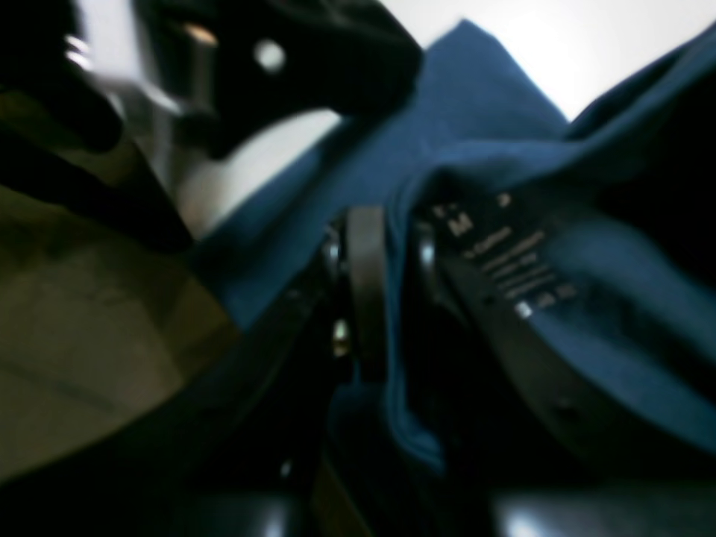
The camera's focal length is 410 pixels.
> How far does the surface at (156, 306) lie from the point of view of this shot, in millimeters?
It's 1057 millimeters away.
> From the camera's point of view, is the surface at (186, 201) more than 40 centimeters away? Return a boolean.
False
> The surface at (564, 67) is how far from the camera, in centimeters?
Looks like 18.0 centimeters.
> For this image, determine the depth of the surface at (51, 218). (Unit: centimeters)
It's about 115.9 centimeters away.
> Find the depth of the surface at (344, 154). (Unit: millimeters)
It's 195 millimeters away.
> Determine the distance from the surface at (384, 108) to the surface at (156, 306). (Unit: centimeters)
Around 101.6 centimeters.
